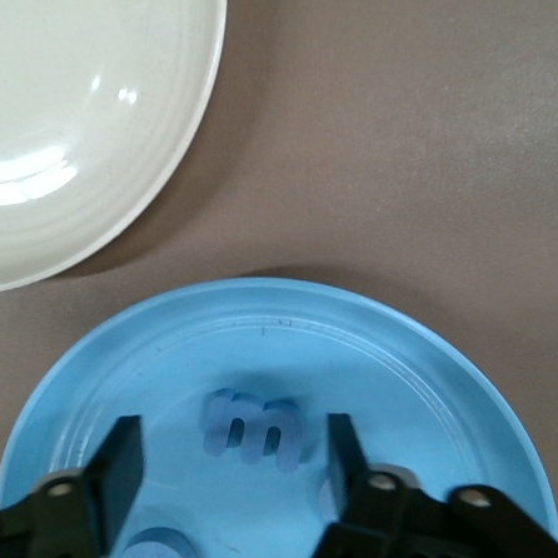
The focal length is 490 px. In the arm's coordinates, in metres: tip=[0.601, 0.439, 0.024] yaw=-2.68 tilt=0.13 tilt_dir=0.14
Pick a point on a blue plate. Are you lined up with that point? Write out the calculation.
Blue plate: pixel (314, 348)
Spot straight below the gripper: (240, 418)
Offset right in the picture ≈ 0.026 m
Offset up in the picture ≈ 0.026 m
Picture right, in the arm's axes = (cos(yaw), sin(yaw)) = (cos(-2.68), sin(-2.68)) = (-0.895, -0.445)
Picture up, in the arm's axes = (-sin(yaw), cos(yaw)) = (0.445, -0.895)
Move = offset right · picture right + offset up · picture up = 0.026 · (-0.895, -0.445) + 0.026 · (0.445, -0.895) = (-0.012, -0.035) m
Goal = tip + move = (0.601, 0.439) + (-0.012, -0.035) = (0.589, 0.404) m
Distance to move = √((-0.012)² + (-0.035)²) = 0.037 m
Lined up (within 0.02 m)? 0.037 ≥ 0.02, so no
